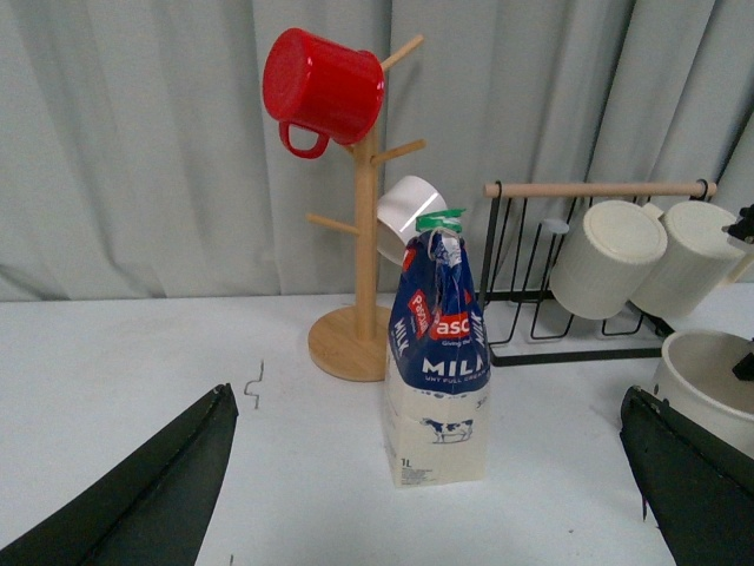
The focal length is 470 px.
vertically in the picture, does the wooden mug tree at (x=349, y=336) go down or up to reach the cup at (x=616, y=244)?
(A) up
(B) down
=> A
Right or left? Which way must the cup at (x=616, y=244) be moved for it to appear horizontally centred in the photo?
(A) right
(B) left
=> B
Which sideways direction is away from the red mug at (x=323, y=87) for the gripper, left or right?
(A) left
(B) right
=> B
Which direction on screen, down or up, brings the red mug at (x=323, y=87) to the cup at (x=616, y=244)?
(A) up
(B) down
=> B
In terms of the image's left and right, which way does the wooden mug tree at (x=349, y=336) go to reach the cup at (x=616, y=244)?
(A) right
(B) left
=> A
